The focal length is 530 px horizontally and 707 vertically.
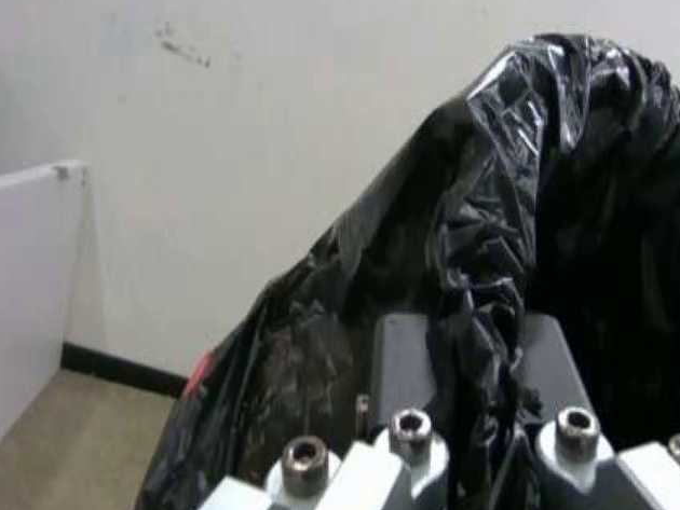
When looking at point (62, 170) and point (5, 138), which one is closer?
point (62, 170)

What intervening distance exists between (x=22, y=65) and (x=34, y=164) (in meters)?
0.168

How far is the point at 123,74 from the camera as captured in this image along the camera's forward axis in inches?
53.24

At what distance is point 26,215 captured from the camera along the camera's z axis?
103.3cm

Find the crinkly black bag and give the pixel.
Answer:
(650, 242)

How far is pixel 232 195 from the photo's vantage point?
1.413 meters

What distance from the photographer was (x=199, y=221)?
1.412m

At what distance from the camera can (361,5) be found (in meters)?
1.373

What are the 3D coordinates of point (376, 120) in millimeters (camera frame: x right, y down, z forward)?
(102, -270, 1420)

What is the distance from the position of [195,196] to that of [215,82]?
0.720 ft

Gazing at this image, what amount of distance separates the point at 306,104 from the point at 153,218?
0.441m

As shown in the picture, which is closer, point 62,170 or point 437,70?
point 62,170

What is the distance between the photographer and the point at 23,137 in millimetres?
1348

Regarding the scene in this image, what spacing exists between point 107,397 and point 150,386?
0.112 metres

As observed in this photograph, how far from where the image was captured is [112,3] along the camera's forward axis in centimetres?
132.9

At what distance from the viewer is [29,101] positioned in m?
1.340

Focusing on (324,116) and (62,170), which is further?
(324,116)

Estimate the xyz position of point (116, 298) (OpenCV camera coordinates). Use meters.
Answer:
(-0.560, 0.085, 1.411)
